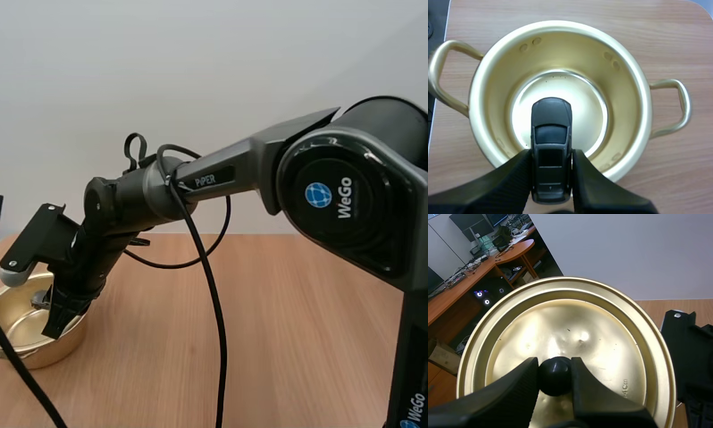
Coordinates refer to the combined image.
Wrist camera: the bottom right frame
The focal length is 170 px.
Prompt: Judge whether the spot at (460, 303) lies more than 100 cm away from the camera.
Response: Yep.

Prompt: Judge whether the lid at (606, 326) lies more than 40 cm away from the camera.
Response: Nope.

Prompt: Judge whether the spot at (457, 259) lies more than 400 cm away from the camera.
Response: Nope.

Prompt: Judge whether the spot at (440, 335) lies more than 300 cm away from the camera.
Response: Nope.

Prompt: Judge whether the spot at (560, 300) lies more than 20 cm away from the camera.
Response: Nope.

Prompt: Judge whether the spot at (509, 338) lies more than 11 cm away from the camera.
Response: Yep.

